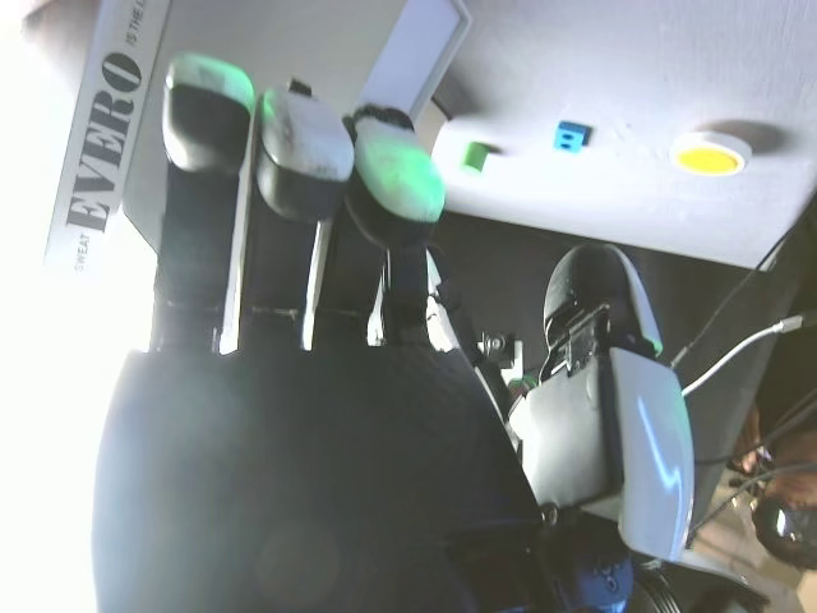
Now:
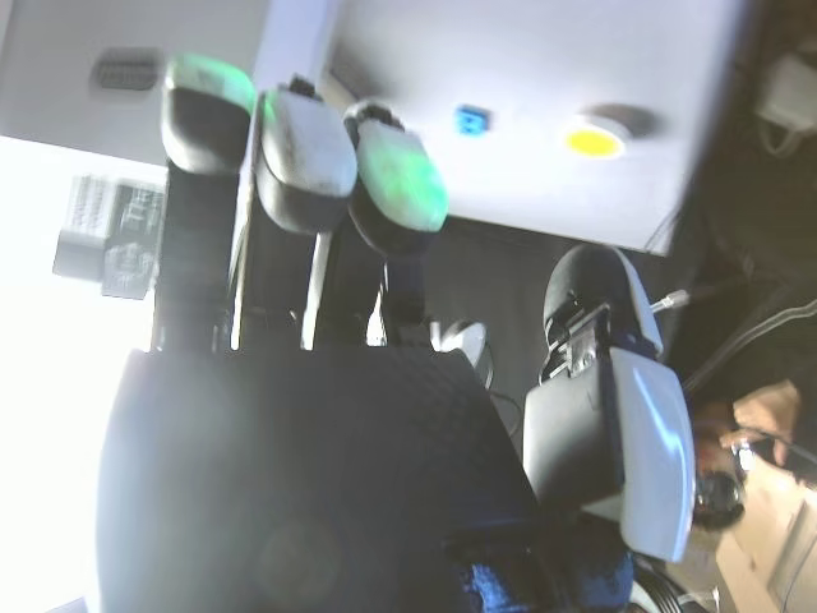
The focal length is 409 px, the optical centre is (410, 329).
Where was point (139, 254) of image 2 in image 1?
hidden
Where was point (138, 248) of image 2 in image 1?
hidden
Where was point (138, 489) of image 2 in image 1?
on the gripper
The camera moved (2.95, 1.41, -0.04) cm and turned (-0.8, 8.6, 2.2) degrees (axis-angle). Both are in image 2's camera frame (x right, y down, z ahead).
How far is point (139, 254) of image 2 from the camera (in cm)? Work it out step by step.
Same point in image 1: hidden, so can't triangulate
Depth ~ 29.8 cm
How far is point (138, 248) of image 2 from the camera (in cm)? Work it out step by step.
Same point in image 1: hidden, so can't triangulate
Depth ~ 29.6 cm
